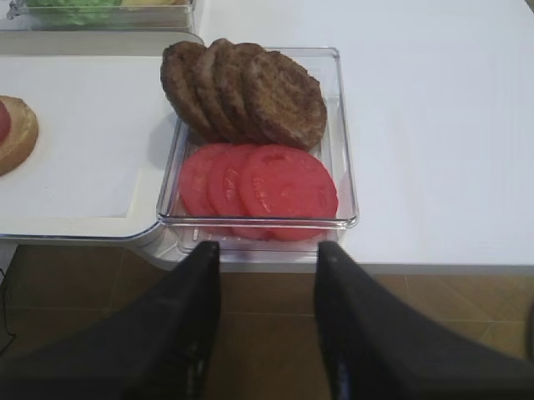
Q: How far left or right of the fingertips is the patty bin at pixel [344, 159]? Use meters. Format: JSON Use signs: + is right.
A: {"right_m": 0.068}
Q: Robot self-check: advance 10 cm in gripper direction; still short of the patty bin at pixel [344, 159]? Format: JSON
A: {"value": true}
